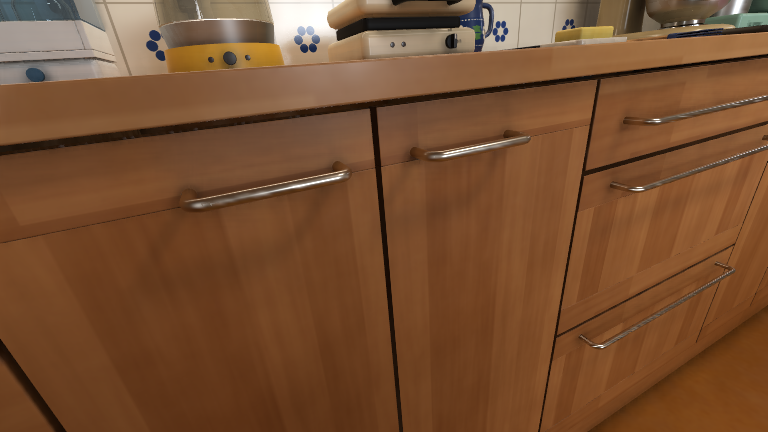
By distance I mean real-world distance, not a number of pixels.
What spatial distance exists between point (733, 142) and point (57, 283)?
98.1 centimetres

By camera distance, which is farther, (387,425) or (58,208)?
(387,425)

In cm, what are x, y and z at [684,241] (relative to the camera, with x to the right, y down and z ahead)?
(60.9, 5.2, 66.6)

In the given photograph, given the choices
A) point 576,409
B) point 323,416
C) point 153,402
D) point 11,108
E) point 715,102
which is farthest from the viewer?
point 576,409

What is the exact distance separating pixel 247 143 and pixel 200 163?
1.47 inches

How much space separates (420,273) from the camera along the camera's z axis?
38.5cm

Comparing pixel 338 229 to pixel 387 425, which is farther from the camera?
pixel 387 425

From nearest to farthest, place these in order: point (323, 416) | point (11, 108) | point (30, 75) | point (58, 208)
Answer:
point (11, 108) → point (58, 208) → point (323, 416) → point (30, 75)

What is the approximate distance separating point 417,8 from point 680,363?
1.250 metres

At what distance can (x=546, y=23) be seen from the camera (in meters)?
1.069

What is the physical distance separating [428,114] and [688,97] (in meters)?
0.465

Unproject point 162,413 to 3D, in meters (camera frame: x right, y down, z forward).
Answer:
(-0.206, 0.183, 0.305)

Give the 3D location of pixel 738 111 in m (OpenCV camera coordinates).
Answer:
(0.627, -0.185, 0.581)

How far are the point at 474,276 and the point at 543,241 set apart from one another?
12.2 cm

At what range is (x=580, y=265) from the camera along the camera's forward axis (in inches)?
20.81

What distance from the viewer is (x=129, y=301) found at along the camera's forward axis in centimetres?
26.1

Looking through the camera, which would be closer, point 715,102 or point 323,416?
point 323,416

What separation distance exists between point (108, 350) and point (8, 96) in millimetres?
195

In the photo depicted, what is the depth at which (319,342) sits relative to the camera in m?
0.356

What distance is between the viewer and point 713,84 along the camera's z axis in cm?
51.8

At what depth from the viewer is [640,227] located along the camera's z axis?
571mm

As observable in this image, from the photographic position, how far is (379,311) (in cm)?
37.8

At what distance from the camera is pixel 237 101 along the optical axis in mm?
232
